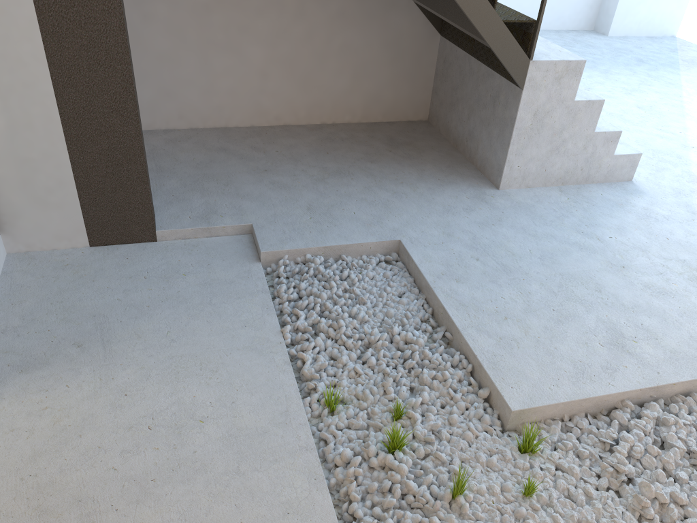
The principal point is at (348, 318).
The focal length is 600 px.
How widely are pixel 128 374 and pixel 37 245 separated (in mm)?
1025

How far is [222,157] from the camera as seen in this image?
12.0 ft

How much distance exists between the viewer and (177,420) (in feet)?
6.80

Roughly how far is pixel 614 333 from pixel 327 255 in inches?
53.1

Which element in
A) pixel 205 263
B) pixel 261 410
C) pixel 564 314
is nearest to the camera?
pixel 261 410

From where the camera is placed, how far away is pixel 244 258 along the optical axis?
9.52ft

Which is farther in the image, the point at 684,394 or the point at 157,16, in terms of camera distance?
the point at 157,16

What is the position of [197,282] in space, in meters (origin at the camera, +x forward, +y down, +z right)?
(2.72, -0.16, -0.68)

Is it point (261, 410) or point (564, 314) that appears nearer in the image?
point (261, 410)

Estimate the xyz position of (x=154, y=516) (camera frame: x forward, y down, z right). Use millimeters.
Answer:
(1777, 586, -573)

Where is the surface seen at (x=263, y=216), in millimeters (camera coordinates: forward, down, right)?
(3117, -530, -443)

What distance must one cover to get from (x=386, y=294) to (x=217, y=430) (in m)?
1.06

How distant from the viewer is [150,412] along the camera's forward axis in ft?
6.87

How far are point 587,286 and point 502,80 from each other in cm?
135

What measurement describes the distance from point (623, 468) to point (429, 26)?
3173 mm

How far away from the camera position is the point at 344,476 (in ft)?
6.46

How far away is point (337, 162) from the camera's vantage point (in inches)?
146

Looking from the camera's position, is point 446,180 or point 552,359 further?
point 446,180

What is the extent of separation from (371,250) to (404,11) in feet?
6.19

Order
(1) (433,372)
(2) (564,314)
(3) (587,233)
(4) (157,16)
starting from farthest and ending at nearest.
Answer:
(4) (157,16)
(3) (587,233)
(2) (564,314)
(1) (433,372)

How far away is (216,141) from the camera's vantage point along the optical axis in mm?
3842

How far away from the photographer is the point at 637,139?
14.4ft

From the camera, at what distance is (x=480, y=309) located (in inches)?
102
